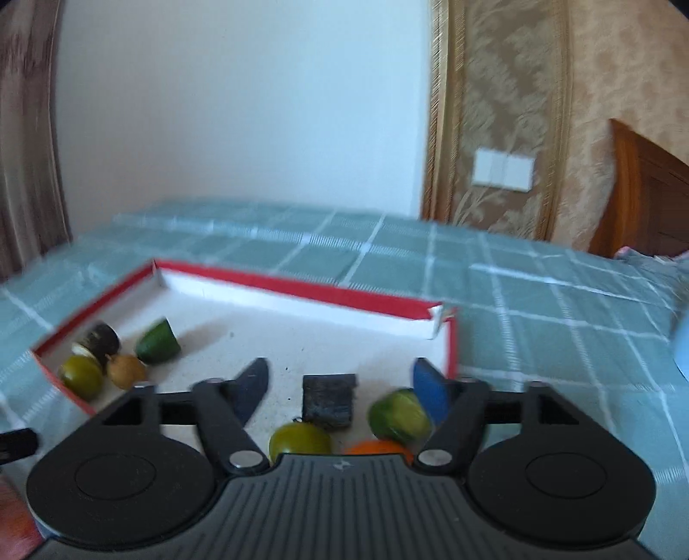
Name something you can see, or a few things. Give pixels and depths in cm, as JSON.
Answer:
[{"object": "dark chunk", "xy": [330, 401], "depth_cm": 17.6}]

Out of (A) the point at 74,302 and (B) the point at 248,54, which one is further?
(B) the point at 248,54

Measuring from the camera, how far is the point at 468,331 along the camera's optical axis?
29.0cm

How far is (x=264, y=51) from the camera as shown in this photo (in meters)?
0.657

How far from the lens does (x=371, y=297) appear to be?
279mm

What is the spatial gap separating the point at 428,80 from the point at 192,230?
0.623 meters

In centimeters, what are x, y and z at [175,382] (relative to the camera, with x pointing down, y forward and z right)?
(7.2, 21.4, -12.6)

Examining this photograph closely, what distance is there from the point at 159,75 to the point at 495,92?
2.984 ft

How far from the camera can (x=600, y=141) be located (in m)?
0.694

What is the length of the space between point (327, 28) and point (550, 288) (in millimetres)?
781

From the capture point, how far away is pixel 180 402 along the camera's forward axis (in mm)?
79

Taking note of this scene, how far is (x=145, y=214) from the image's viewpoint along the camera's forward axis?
59.0 cm

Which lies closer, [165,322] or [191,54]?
[165,322]

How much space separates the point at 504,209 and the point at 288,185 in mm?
587

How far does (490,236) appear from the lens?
0.525 m

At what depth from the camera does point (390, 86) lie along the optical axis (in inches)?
27.80

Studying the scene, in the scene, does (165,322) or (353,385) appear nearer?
(353,385)

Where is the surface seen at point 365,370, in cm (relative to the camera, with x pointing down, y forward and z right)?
(6.3, 24.1, 1.9)
